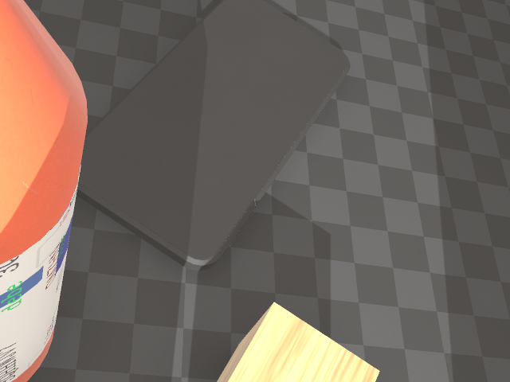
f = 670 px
Is it the case that point (41, 64) lies farther from the camera than point (487, 250)? Write 1 for yes and 0 for no. Answer: 0
What's the distance from my viewpoint to point (157, 155)? Report lengths in centimetres. Just the number. Answer: 28.2
Distance of point (487, 250) relative to point (69, 153)? Report lengths in centimetres. Just the number. Answer: 24.2
Does point (67, 62) appear closer to the camera than point (88, 150) in this picture? Write 1 for yes and 0 for no. Answer: 1
Point (311, 45) vs point (69, 153): is the first one farther from the camera? Write 1 for yes and 0 for no. Answer: 1
